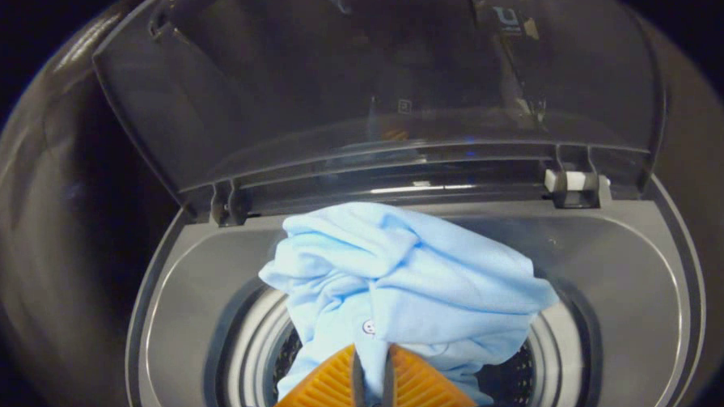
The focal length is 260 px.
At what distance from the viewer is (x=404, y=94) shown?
0.392 ft

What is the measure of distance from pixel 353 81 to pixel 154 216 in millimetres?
250

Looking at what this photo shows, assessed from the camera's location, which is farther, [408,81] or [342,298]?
[342,298]

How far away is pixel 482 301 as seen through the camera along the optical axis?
10.9 cm

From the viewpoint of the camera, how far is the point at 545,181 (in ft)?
0.389

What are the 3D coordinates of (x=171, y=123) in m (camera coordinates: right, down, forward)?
(-0.141, -0.076, 0.152)

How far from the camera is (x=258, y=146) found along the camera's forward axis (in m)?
0.156

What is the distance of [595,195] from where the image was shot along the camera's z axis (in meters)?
0.097

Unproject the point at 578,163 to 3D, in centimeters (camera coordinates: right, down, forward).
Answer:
(11.5, -3.1, 10.6)

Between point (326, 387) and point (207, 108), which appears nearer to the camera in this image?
point (326, 387)

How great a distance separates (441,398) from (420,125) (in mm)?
141

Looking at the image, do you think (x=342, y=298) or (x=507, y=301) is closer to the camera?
(x=507, y=301)

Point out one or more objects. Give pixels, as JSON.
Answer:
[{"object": "light blue garment", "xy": [403, 280]}]

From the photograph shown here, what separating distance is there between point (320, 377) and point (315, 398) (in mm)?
14

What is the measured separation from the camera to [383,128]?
13.5 cm

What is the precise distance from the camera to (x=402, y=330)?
110 millimetres

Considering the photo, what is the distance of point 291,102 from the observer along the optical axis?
5.24 inches
